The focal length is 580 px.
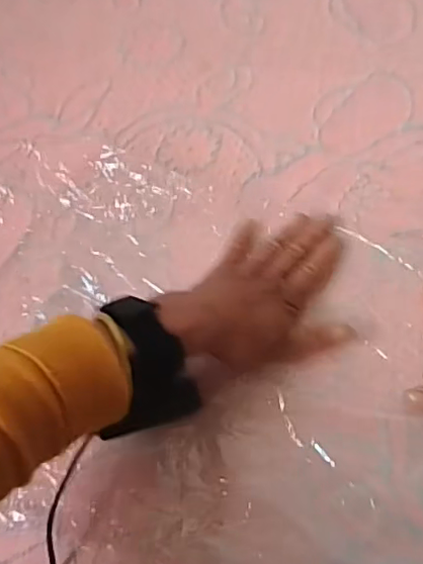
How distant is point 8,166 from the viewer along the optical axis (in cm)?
54.5

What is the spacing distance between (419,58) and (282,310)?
0.324 metres

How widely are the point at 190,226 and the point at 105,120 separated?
0.483ft

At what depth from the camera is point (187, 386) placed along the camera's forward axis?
1.335 feet

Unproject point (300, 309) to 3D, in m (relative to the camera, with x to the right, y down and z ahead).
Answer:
(0.068, 0.022, 0.437)

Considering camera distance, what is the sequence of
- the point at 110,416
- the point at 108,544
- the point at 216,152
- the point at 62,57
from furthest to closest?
the point at 62,57 > the point at 216,152 > the point at 108,544 > the point at 110,416

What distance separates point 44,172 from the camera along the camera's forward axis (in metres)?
0.502

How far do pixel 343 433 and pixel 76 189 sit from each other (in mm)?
290

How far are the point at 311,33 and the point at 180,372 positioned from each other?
38.5 cm

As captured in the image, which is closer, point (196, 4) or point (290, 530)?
point (290, 530)

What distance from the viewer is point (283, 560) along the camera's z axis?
0.350 metres

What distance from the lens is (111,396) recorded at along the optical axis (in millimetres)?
334

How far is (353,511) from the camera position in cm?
36.3

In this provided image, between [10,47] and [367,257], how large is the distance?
41.9 centimetres

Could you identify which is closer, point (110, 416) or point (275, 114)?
point (110, 416)

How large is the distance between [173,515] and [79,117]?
37.0 cm

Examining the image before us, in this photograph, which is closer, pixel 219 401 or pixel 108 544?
pixel 108 544

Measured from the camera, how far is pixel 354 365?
1.353ft

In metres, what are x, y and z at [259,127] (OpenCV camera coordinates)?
(0.046, -0.140, 0.542)

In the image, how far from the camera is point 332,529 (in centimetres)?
35.8

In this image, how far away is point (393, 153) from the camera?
1.678 feet

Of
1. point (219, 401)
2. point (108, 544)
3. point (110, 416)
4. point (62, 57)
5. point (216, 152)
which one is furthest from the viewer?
point (62, 57)

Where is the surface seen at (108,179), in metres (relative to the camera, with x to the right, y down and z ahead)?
(-0.081, -0.083, 0.500)
